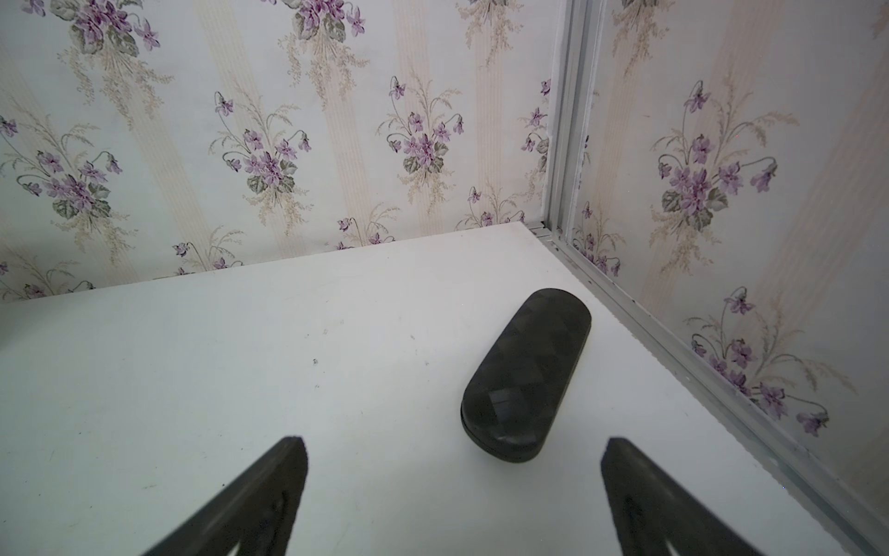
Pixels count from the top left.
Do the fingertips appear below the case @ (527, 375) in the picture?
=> Yes.
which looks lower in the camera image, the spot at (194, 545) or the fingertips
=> The spot at (194, 545) is lower in the camera image.
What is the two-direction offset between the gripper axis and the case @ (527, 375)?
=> It's 56 mm to the right and 70 mm down.
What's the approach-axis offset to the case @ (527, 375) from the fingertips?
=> 107 mm more.
